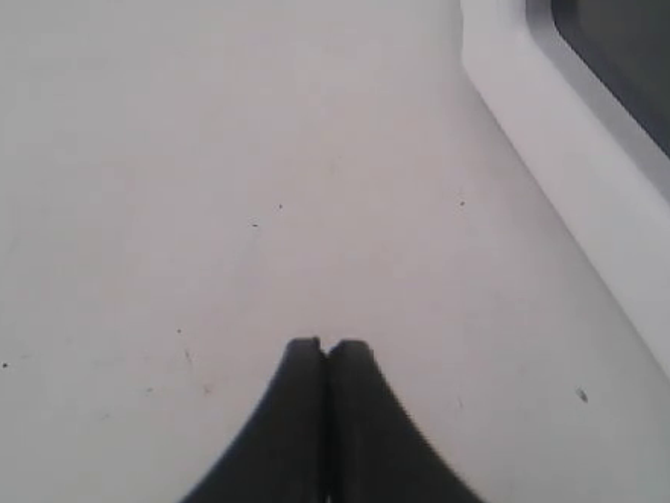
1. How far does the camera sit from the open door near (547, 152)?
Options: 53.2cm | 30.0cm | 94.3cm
30.0cm
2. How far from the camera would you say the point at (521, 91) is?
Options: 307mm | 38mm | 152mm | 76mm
307mm
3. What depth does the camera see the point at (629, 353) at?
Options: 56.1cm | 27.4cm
27.4cm
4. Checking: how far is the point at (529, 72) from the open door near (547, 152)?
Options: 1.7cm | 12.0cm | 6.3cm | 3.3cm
3.3cm
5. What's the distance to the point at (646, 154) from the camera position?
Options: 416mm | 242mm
242mm
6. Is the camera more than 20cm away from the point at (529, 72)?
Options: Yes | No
Yes
